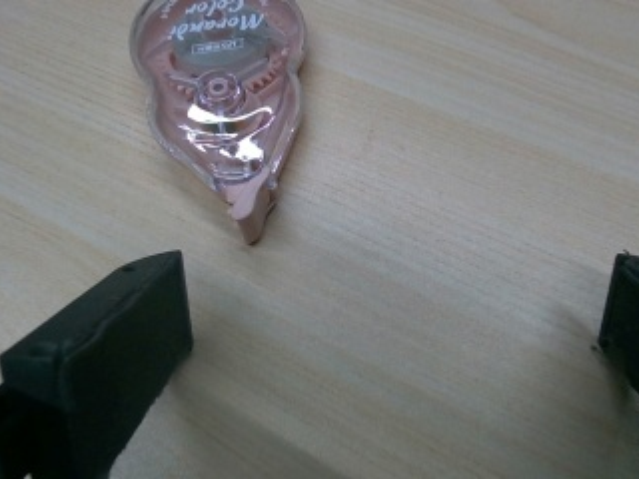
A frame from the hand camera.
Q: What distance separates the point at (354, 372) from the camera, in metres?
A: about 0.095 m
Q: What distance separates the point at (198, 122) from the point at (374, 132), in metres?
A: about 0.048 m
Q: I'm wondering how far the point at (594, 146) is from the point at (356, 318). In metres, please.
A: about 0.085 m
